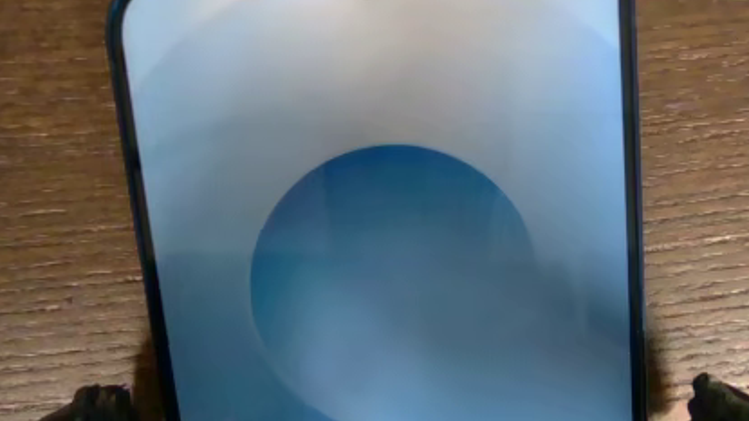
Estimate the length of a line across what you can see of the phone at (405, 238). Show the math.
Physical span ≈ 7.6 cm
Endpoints: (142, 249), (640, 229)
Span in pixels = √((640 - 142)² + (249 - 229)²) = 498 px
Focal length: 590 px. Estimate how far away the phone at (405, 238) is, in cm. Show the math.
Distance from the camera = focal length · physical span / span in pixels = 590 · 7.6 / 498 = 9.0 cm
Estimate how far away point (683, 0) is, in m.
0.096
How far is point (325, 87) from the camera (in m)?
0.086
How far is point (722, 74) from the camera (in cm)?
9.8
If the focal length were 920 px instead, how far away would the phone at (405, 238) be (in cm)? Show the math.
Distance from the camera = focal length · physical span / span in pixels = 920 · 7.6 / 498 = 14.0 cm
